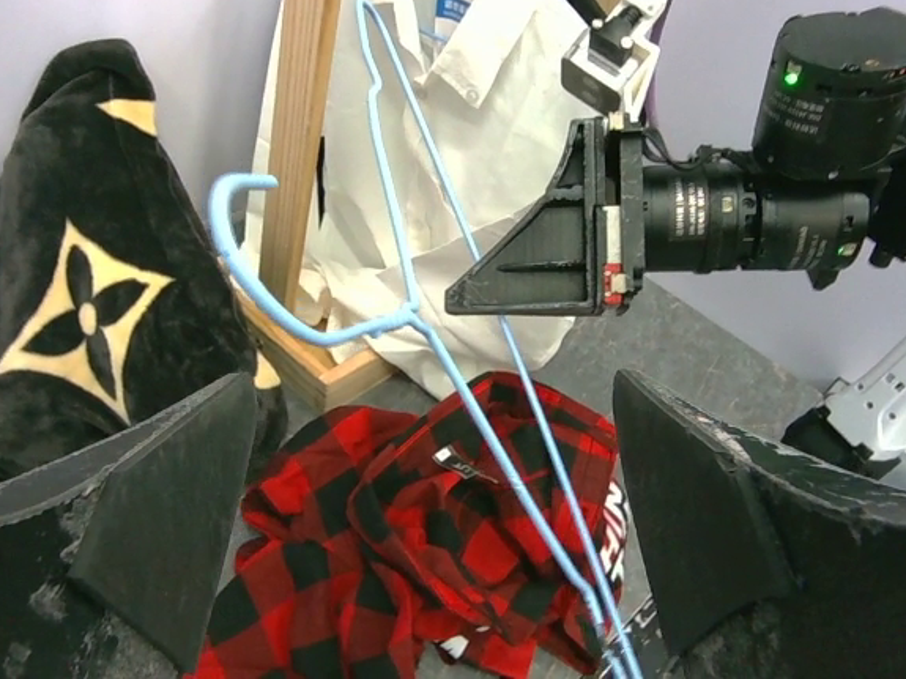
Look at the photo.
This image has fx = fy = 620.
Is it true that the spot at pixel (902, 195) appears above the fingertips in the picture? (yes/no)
Yes
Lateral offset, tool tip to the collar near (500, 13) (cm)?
Right 5.2 cm
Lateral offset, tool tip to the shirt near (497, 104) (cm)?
Right 5.3 cm
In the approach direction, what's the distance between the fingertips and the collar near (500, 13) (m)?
0.397 m
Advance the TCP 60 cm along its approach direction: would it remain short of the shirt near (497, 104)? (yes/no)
No
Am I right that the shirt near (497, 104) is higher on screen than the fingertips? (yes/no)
Yes
